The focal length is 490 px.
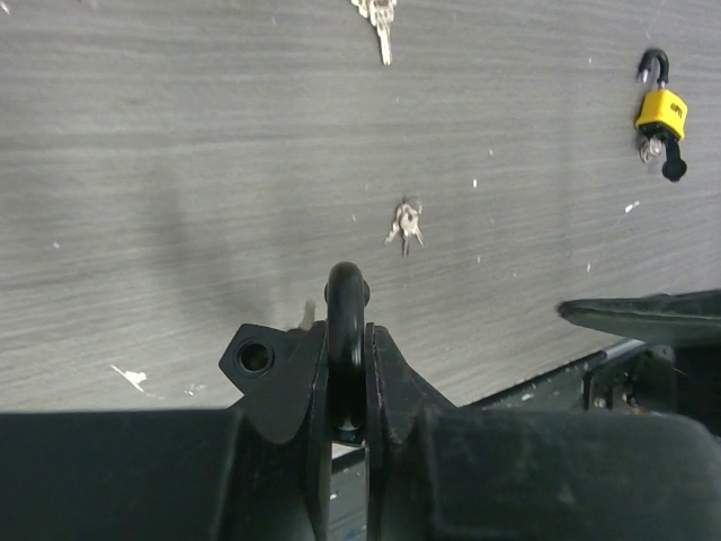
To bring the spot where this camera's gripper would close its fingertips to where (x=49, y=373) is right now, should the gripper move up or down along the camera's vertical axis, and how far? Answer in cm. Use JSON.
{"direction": "down", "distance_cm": 3.5}

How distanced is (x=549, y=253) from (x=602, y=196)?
0.300 feet

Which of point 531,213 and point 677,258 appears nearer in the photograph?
point 531,213

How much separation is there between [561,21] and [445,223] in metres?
0.205

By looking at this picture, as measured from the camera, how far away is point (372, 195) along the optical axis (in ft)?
1.105

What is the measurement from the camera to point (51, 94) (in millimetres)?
228

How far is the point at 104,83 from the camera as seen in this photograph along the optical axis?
23.9cm

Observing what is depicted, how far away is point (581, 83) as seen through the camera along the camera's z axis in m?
0.437

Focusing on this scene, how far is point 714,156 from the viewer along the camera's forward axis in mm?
600

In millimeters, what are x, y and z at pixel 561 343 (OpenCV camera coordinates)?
(202, 73, 490)

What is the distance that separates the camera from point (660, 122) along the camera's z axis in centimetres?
47.5

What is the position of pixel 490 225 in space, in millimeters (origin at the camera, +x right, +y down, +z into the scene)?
(108, -37, 405)

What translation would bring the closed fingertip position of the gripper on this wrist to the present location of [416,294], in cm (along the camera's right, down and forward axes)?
(4.7, 0.0, 22.5)

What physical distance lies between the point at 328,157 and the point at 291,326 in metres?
0.113

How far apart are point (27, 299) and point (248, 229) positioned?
0.119m

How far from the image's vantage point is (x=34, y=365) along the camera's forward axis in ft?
0.800

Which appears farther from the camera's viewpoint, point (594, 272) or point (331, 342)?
point (594, 272)

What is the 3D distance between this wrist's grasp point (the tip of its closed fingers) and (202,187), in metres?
0.164

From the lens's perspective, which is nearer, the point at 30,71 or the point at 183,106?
the point at 30,71

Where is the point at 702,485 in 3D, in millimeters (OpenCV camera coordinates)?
(22, 14, 31)

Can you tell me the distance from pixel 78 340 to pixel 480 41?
1.105 ft

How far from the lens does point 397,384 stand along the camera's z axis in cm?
9.2

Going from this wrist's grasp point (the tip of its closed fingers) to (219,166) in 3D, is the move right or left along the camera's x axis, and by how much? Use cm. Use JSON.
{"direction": "left", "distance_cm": 7.6}

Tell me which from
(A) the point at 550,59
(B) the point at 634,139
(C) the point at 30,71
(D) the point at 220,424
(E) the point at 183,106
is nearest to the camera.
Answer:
(D) the point at 220,424

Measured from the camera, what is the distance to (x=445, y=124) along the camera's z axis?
36.0 centimetres

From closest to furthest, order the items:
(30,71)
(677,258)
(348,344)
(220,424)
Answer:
1. (220,424)
2. (348,344)
3. (30,71)
4. (677,258)

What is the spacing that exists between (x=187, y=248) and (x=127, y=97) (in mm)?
84
